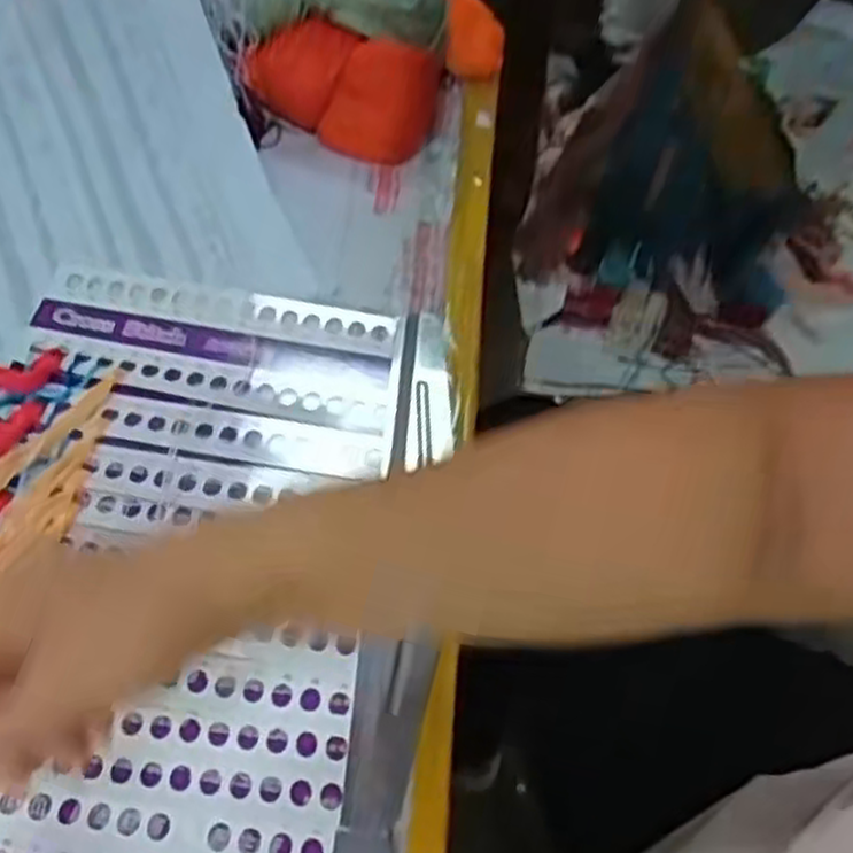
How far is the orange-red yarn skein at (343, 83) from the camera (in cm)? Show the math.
Endpoints: (243, 63), (436, 117)
Physical span ≈ 13.3 cm
Apparent span = √((436 − 243)² + (117 − 63)²) = 200 px
Focal length ≈ 920 px
Depth = focal length × physical span ÷ apparent span = 920 × 13.3 ÷ 200 = 61.2 cm
